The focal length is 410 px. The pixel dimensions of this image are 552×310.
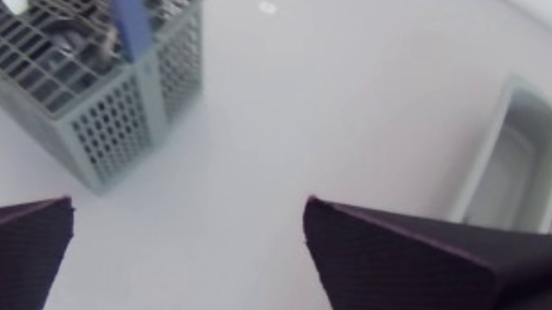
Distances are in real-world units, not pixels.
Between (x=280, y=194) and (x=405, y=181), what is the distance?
4.54 inches

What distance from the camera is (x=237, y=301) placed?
28.9cm

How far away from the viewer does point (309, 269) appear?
1.009 feet

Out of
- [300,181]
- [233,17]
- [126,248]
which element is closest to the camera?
[126,248]

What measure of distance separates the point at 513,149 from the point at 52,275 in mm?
430

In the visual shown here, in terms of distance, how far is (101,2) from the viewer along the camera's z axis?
26.5 cm

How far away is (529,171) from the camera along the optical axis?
0.369m

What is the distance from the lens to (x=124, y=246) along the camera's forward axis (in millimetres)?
297

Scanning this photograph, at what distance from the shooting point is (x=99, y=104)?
242mm

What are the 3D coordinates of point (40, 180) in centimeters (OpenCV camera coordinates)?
(-20.2, 2.7, 31.2)

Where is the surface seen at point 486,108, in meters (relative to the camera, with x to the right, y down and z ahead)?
(0.239, -0.043, 0.413)

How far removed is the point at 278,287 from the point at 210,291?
1.99 inches

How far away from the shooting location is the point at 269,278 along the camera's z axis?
0.987 ft

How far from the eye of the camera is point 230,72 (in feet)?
1.299

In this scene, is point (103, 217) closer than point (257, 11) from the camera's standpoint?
Yes

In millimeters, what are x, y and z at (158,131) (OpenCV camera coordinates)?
(-95, -18, 321)

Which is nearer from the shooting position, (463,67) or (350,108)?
(350,108)

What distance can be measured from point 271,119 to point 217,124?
0.050 metres

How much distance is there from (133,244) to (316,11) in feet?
1.072

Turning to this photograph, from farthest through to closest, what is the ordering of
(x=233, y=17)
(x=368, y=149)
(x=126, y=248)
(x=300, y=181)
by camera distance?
1. (x=233, y=17)
2. (x=368, y=149)
3. (x=300, y=181)
4. (x=126, y=248)

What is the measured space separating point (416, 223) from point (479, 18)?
53.0cm

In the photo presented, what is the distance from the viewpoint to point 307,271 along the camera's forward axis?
30.7 centimetres
